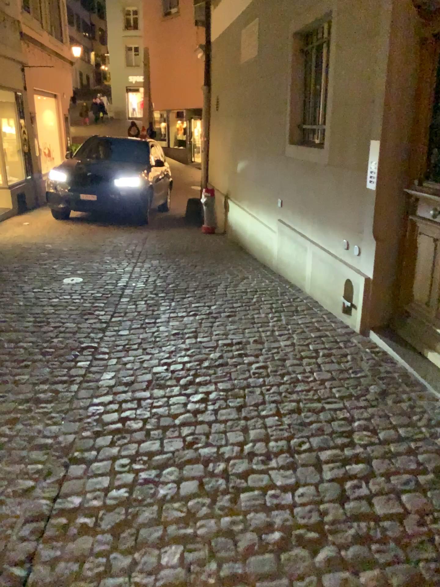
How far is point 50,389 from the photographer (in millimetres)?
2844

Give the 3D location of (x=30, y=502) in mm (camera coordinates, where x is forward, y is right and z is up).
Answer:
(1955, -766, -870)

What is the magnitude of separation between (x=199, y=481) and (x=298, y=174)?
335 cm

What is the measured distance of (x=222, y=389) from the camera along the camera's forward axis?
274cm

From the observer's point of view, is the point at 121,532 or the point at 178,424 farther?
the point at 178,424

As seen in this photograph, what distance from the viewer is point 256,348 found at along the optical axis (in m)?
3.28

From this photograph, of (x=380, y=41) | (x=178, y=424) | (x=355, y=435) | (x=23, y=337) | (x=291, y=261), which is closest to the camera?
(x=355, y=435)

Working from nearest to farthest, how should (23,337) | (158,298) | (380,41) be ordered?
(380,41) < (23,337) < (158,298)

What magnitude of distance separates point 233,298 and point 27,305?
1.85 meters

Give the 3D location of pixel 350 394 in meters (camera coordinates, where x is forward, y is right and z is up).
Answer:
(2.59, 0.71, -0.58)

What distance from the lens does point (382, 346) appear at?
314cm

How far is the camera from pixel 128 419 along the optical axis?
98.5 inches

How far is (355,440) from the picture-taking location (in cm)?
219

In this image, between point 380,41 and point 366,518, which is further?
point 380,41

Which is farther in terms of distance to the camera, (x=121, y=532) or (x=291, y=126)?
(x=291, y=126)

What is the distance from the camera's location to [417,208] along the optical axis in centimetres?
298

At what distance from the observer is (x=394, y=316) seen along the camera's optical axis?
3316 mm

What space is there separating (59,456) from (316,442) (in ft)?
3.87

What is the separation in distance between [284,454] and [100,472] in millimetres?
805

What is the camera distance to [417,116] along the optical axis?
2.89m

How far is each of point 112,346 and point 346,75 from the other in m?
2.54

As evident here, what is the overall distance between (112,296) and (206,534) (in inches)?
124

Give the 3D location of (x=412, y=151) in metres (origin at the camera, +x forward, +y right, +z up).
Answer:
(2.95, 1.18, 0.83)
